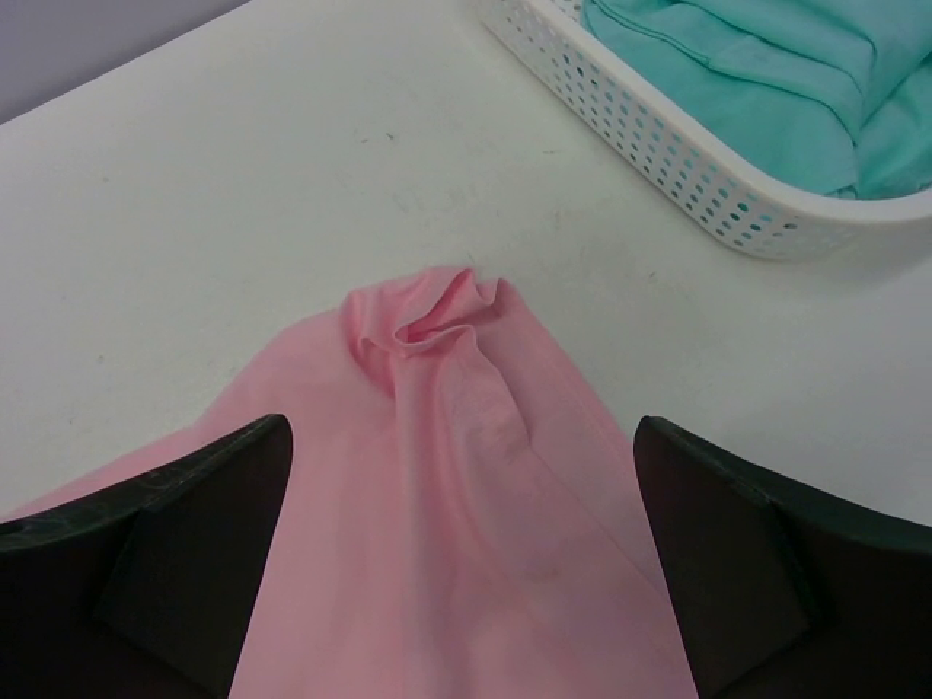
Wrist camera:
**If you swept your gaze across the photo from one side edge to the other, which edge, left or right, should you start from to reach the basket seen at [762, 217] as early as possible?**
Right.

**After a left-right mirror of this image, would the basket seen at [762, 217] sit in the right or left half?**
Left.

